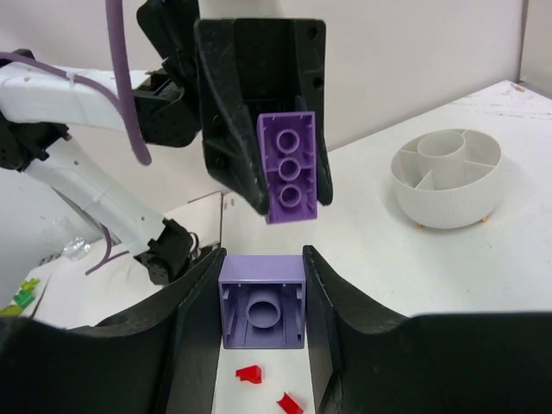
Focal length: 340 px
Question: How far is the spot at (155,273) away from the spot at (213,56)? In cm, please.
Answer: 43.2

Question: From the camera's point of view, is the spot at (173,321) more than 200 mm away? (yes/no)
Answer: no

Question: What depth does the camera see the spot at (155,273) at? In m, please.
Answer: 0.555

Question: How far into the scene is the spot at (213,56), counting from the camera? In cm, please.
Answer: 20.6

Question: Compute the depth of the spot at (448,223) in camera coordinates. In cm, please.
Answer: 48.8

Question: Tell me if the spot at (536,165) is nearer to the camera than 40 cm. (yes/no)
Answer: no

